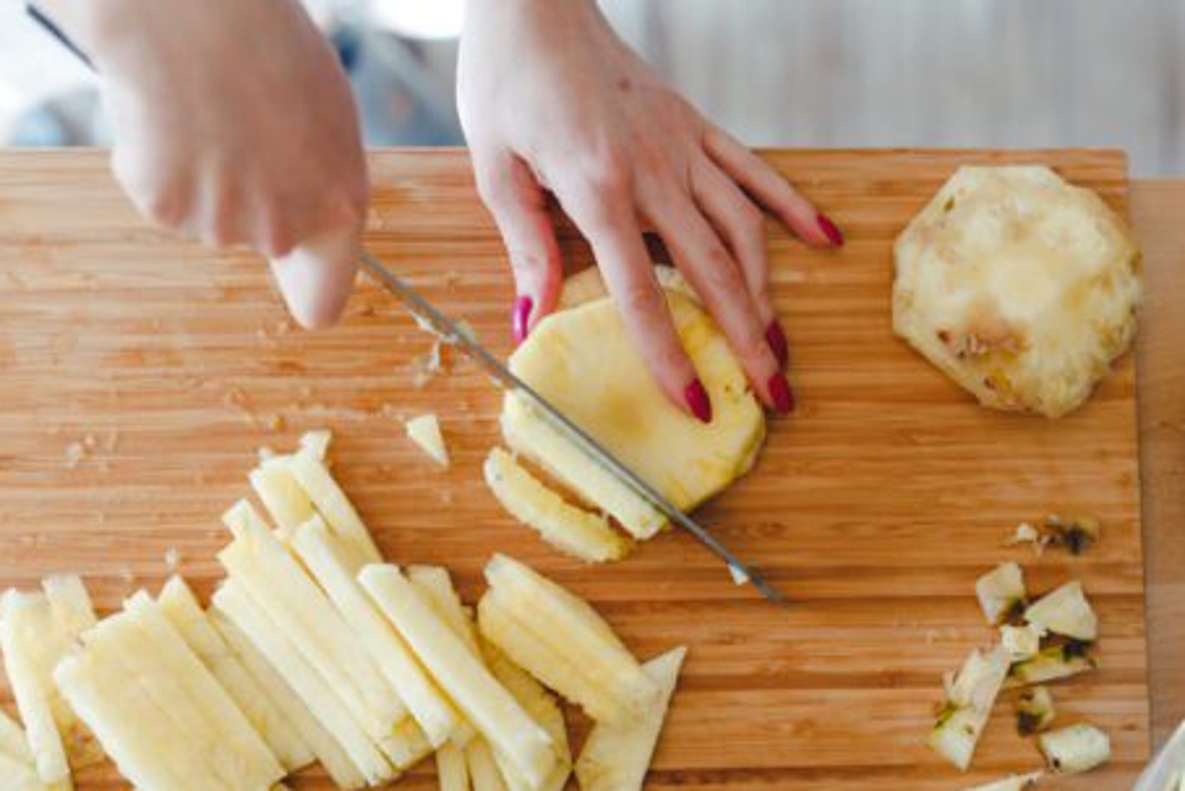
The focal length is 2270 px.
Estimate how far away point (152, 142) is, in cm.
66.5
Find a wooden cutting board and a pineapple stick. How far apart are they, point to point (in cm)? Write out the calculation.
Wooden cutting board: at (833, 507), depth ≈ 88.2 cm
Pineapple stick: at (311, 625), depth ≈ 85.3 cm
Gap in the image plane ≈ 20.3 cm
Depth gap = 88.2 - 85.3 = 2.9 cm
Total distance = sqrt(gap in the image plane^2 + depth gap^2) = sqrt(20.3^2 + 2.9^2) = 20.5 cm
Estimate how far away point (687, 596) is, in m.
0.877
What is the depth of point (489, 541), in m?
0.877
